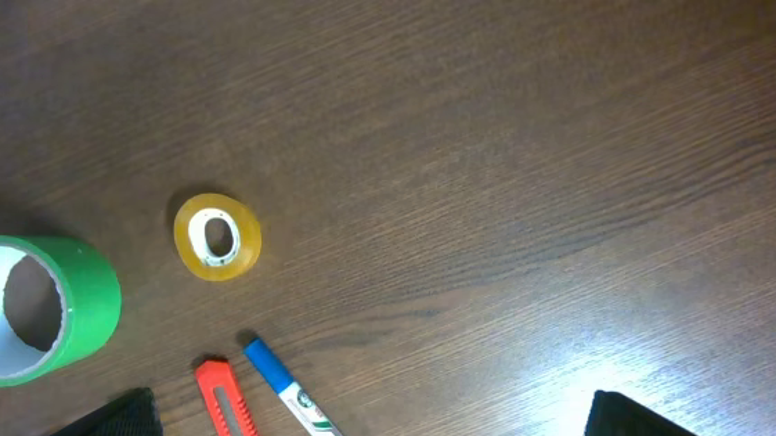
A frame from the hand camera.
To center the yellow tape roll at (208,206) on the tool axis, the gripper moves 11.1 cm to the left and 2.5 cm down.
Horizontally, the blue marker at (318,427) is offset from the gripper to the left.
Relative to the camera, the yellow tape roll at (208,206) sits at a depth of 29.0 cm.
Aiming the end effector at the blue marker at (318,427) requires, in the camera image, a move down.
